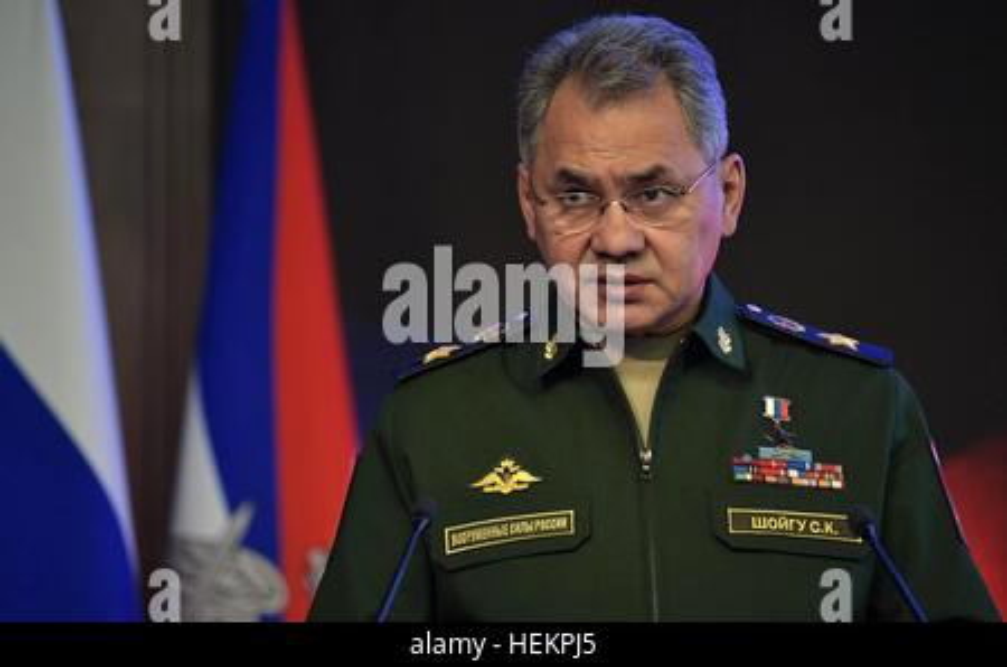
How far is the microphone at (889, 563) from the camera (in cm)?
374.5
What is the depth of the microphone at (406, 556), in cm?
376.6
